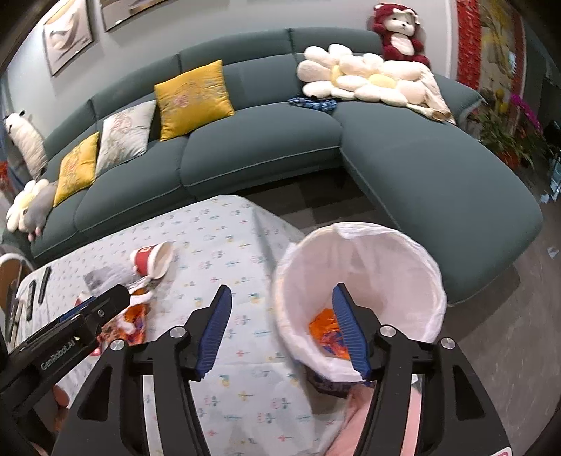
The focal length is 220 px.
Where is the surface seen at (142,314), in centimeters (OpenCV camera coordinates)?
(-24.2, 13.7, 30.5)

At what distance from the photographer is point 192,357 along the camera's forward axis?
0.225 ft

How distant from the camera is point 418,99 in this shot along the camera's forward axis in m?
0.817

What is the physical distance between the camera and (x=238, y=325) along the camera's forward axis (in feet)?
0.984

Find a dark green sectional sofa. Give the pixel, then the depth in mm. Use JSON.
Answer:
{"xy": [263, 140], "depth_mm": 808}

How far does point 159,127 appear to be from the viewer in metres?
1.014

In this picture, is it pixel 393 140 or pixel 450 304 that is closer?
pixel 450 304

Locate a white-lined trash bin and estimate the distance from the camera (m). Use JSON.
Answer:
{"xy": [361, 270], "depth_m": 0.415}

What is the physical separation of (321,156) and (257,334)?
781 mm

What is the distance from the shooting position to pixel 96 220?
0.770m

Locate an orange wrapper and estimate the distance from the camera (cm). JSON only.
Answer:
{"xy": [324, 328], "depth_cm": 44.1}

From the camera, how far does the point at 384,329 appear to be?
0.253ft

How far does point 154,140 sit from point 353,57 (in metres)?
1.300

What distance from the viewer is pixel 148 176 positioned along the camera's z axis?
79.2cm

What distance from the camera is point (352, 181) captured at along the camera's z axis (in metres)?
1.165

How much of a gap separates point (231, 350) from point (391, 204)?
55.5cm

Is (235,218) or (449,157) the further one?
(449,157)

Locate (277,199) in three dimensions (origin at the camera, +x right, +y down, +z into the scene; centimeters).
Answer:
(-2.2, -19.2, 113.8)

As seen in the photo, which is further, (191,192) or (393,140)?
(191,192)

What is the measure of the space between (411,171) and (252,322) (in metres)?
0.590
